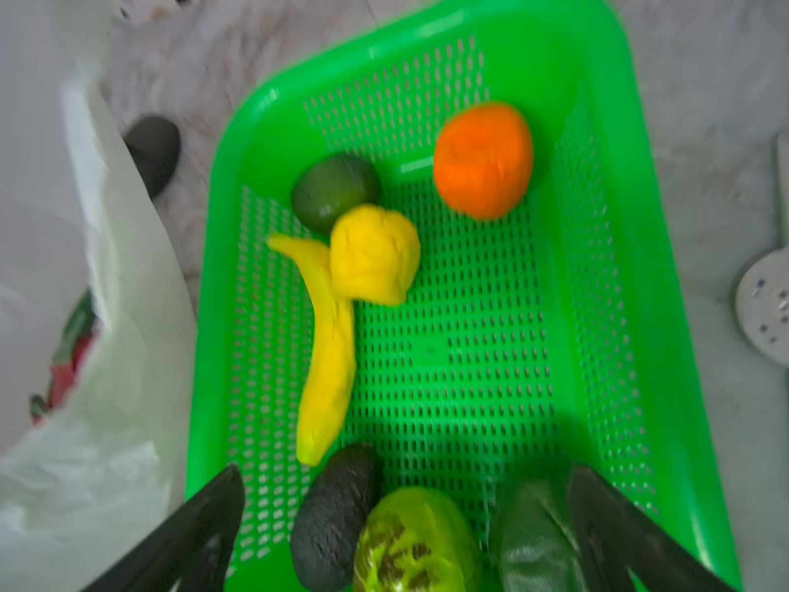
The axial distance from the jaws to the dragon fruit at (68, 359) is 0.163 meters.
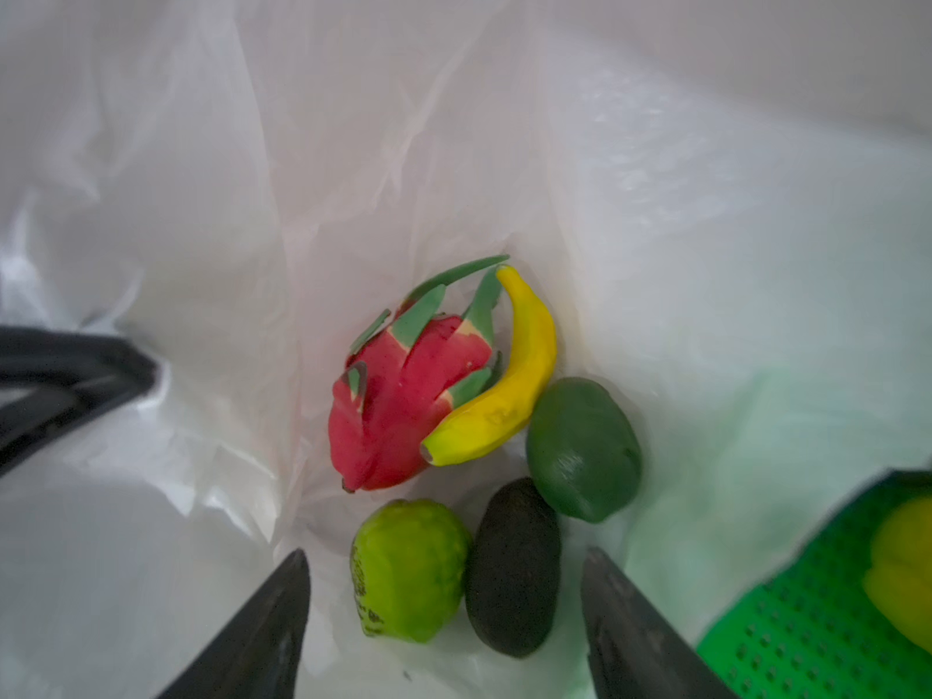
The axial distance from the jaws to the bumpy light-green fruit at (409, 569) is 0.079 meters.
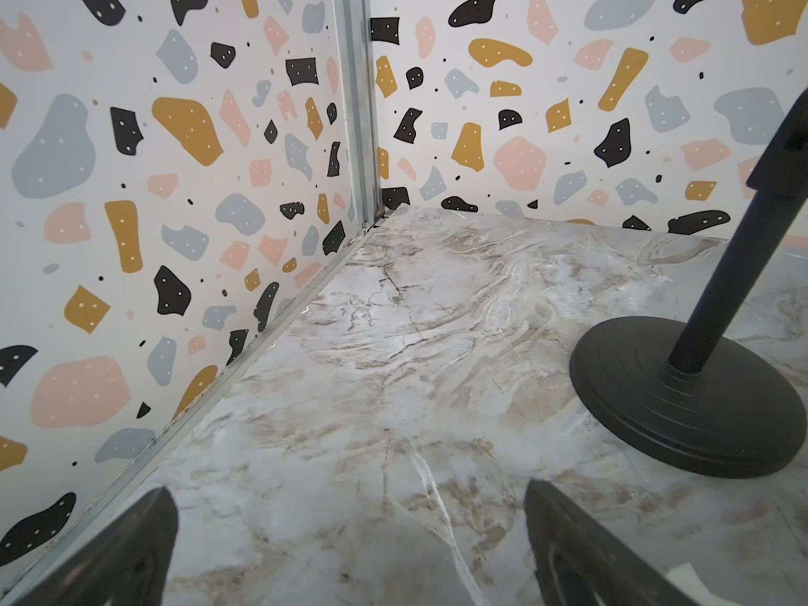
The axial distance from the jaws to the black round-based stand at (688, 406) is 0.093 meters.
